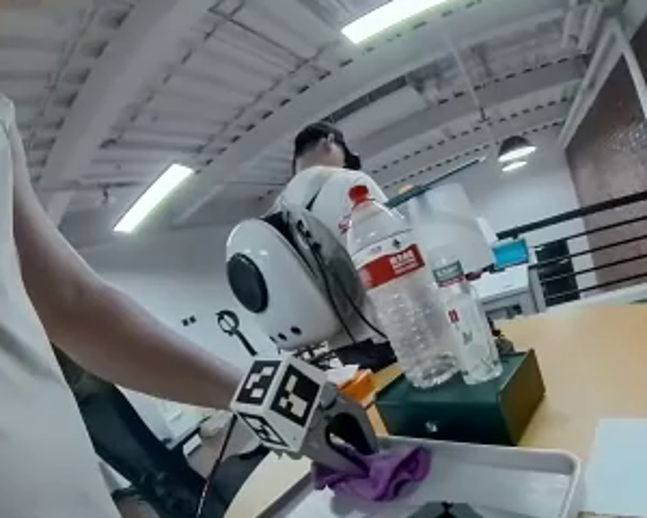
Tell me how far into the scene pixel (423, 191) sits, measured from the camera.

About 59.2 centimeters.

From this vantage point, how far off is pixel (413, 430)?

About 44.0 centimeters.

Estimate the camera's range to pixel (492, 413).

About 32.4 centimeters.

